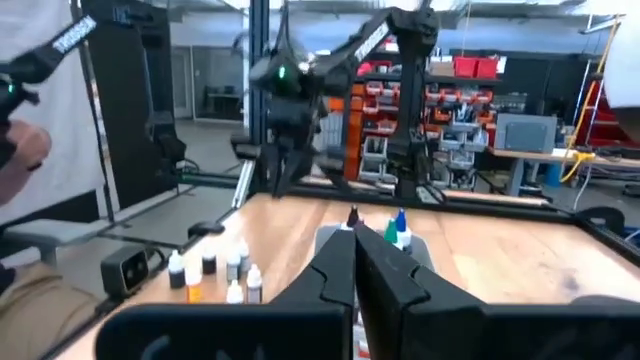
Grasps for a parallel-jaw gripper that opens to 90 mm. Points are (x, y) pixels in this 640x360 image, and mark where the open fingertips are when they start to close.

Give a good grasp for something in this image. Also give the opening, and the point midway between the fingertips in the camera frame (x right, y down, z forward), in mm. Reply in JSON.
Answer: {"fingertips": [[194, 268], [223, 265]], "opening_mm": 38, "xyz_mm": [-157, 119, 451]}

